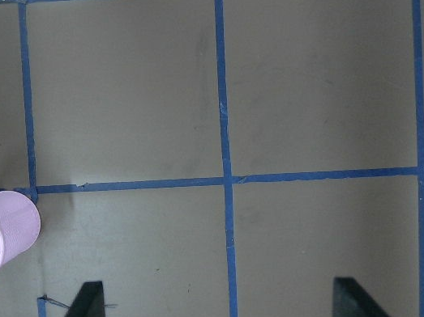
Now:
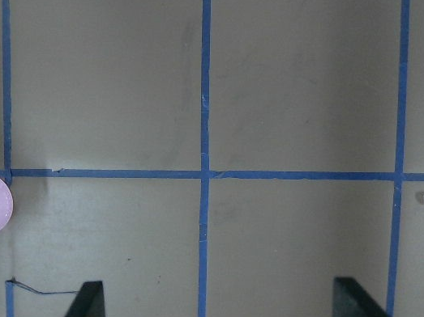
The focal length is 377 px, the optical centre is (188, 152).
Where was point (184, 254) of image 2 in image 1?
[212, 261]
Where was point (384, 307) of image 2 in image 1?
[416, 303]
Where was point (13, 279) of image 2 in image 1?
[44, 296]
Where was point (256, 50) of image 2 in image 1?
[271, 54]
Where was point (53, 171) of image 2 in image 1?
[78, 186]
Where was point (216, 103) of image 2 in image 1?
[234, 109]
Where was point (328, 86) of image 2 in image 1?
[345, 85]
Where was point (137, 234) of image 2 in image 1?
[164, 243]
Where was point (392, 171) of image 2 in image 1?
[415, 165]
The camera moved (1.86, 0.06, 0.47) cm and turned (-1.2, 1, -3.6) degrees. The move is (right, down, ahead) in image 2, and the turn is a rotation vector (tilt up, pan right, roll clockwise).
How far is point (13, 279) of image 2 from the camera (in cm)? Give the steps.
Match in image 1: (44, 296)
Lens distortion: small
With the camera's turn undone = (44, 296) rotated by (1.2, -1, 3.6) degrees = (29, 279)
Shift in x = 29 - 13 = 16 px
Pixels from centre = 29 - 188 = -159 px
Depth = (focal length * move right - pixels from centre * move ahead) / shift = (377 * 1.86 - (-159) * 0.47) / 16 = (701.22 - (-74.73)) / 16 = 775.95 / 16 = 48.5 cm
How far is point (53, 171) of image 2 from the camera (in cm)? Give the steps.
Match in image 1: (78, 186)
Lens distortion: small
With the camera's turn undone = (78, 186) rotated by (1.2, -1, 3.6) degrees = (69, 171)
Shift in x = 69 - 53 = 16 px
Pixels from centre = 69 - 188 = -119 px
Depth = (focal length * move right - pixels from centre * move ahead) / shift = (377 * 1.86 - (-119) * 0.47) / 16 = (701.22 - (-55.93)) / 16 = 757.15 / 16 = 47.3 cm
